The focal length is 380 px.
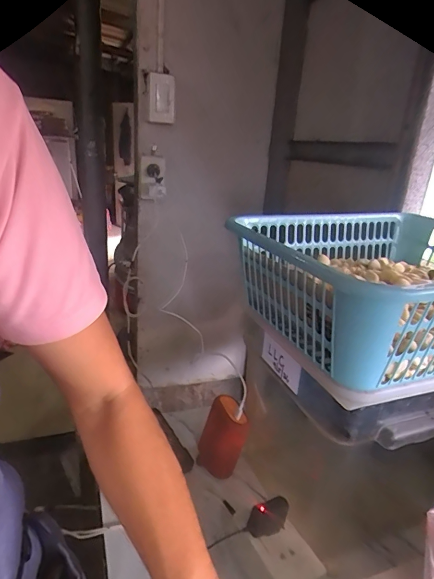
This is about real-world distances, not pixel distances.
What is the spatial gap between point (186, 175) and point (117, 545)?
123.7cm

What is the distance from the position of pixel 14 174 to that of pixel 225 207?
4.060 feet

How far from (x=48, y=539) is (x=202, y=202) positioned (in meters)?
1.218

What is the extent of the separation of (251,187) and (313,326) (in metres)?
1.027

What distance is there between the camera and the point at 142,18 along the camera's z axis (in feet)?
3.470

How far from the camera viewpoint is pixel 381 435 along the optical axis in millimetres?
442

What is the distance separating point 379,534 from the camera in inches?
23.77

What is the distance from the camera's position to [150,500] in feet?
0.911

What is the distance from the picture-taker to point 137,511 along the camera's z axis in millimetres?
277

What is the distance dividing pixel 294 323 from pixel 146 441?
8.77 inches

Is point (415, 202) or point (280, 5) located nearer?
point (415, 202)

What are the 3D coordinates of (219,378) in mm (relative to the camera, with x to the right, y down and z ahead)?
(10, 344, 1489)

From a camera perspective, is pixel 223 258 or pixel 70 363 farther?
pixel 223 258

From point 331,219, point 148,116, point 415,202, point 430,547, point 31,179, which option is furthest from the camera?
point 148,116

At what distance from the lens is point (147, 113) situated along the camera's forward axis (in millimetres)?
1097

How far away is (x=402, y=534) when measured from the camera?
60.0 cm

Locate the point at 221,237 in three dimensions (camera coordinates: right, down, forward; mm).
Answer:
(15, -192, 1412)

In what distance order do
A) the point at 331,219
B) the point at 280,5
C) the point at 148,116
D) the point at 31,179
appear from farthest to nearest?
the point at 280,5 > the point at 148,116 > the point at 331,219 > the point at 31,179

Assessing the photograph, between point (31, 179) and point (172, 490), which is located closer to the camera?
point (31, 179)

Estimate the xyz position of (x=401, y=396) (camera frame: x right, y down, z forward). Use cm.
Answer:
(19.5, 11.3, 40.5)

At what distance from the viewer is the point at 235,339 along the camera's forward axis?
4.435 ft

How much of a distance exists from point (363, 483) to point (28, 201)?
71.3 cm

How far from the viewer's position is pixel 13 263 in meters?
0.217
